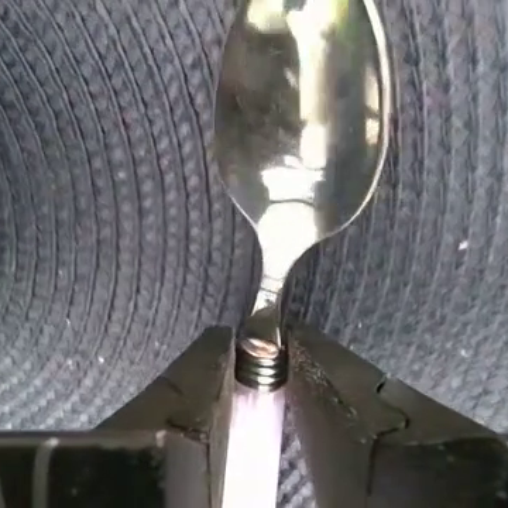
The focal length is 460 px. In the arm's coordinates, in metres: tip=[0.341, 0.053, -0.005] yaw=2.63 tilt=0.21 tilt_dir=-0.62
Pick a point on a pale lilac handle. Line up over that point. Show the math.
Pale lilac handle: at (254, 445)
Spot straight below the gripper: (265, 334)
Error right in the picture ≈ 0.000 m
Error up in the picture ≈ -0.019 m
Picture right, in the arm's axes = (cos(yaw), sin(yaw)) = (cos(2.63), sin(2.63)) = (-0.872, 0.490)
Picture up, in the arm's axes = (-sin(yaw), cos(yaw)) = (-0.490, -0.872)
Move = error right × picture right + error up × picture up = 0.000 × (-0.872, 0.490) + (-0.019) × (-0.490, -0.872) = (0.009, 0.017) m
Goal = tip + move = (0.341, 0.053) + (0.009, 0.017) = (0.350, 0.070) m
Distance to move = √(0.009² + 0.017²) = 0.019 m
Lined up before the move (within 0.02 m)? 0.019 < 0.02, so yes
